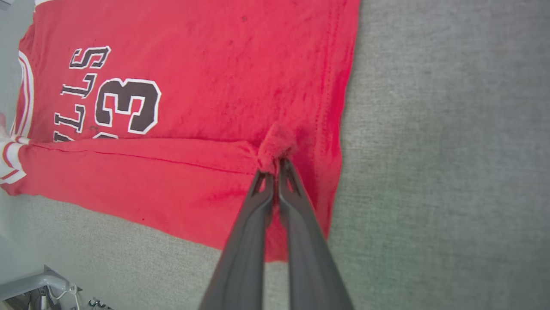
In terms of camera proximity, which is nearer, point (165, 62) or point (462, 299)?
point (462, 299)

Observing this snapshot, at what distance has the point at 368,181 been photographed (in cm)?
11.1

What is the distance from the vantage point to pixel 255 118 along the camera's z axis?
132mm

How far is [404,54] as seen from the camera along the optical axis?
108mm

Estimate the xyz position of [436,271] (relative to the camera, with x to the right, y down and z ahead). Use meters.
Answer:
(0.082, 0.061, 0.100)

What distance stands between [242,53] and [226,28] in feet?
0.084

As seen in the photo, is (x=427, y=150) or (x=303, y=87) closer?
(x=427, y=150)

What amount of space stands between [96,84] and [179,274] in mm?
191

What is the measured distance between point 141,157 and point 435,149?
0.192m

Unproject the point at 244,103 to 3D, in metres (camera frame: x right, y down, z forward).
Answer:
(-0.019, -0.031, 0.136)

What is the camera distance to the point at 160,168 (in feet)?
0.508

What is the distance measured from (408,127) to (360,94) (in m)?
0.030

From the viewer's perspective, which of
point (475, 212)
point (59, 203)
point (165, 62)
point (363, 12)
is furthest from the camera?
point (59, 203)

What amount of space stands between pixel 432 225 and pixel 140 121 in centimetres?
20.8

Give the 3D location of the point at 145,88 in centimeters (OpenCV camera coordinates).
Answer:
(-10.4, -5.1, 17.0)

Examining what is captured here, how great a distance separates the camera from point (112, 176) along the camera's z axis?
172mm

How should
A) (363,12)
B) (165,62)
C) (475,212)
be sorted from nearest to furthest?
(475,212), (363,12), (165,62)

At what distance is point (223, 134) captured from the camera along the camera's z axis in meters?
0.139

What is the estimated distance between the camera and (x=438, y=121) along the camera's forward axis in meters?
0.101

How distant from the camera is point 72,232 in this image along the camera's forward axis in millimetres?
216

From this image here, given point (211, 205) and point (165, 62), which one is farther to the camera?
point (165, 62)

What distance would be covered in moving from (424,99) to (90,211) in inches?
11.25

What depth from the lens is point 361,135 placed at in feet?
0.370
